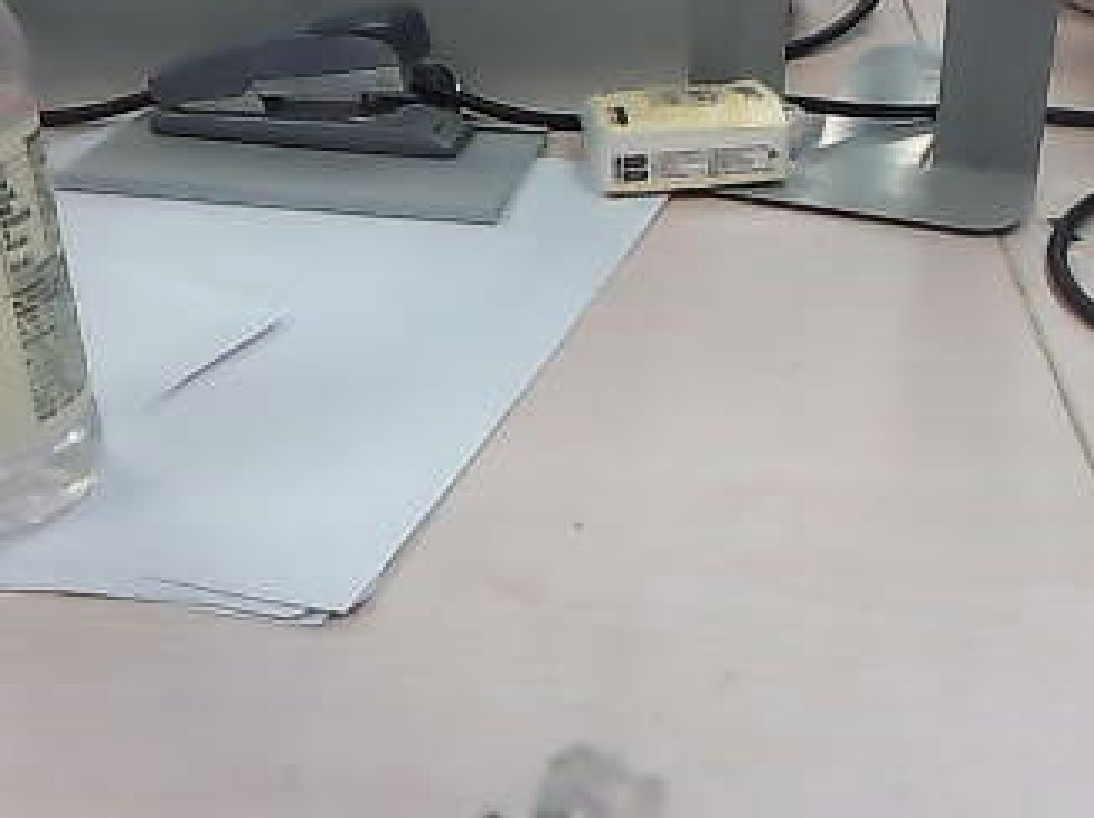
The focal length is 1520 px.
Query: To pick up the stapler at (327, 85), how wide is it across? Answer in cm.
Result: I'd put it at 5.0 cm.
Query: how long the stapler at (327, 85) is? Answer in cm.
Result: I make the stapler at (327, 85) about 11.3 cm.
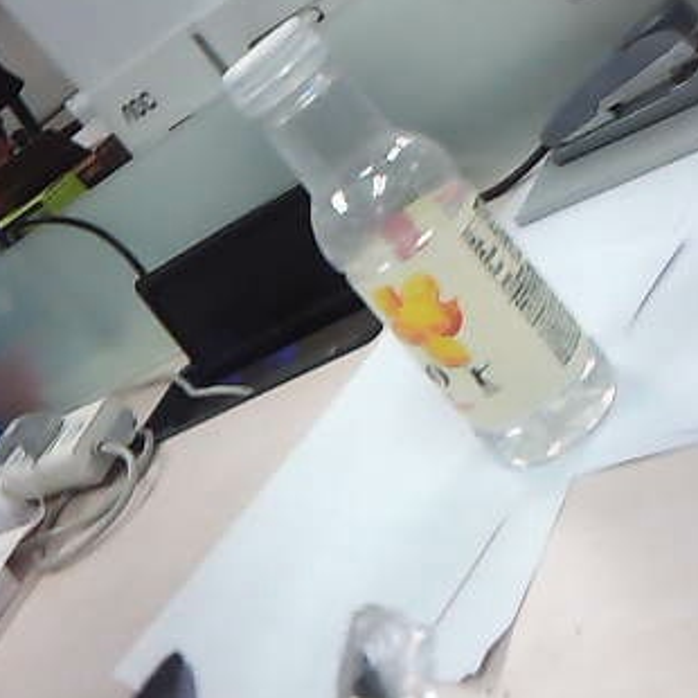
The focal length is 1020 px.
Query: To pick up the bottle at (406, 228), how wide is it across? Answer in cm.
Result: I'd put it at 6.0 cm.
Query: how long the bottle at (406, 228) is? Answer in cm.
Result: I make the bottle at (406, 228) about 20.2 cm.
